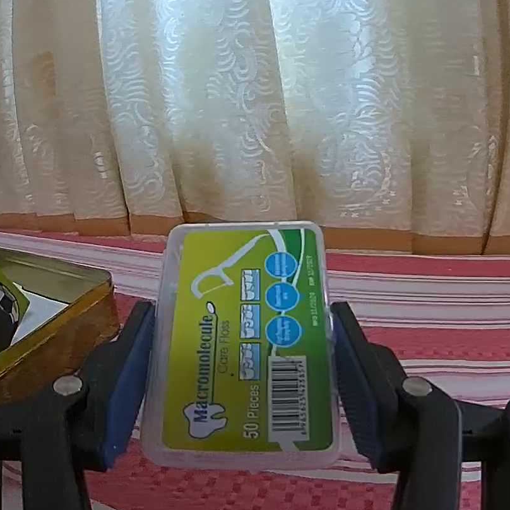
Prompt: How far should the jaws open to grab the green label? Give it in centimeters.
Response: 4.2 cm.

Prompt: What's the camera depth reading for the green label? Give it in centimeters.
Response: 9.2 cm.

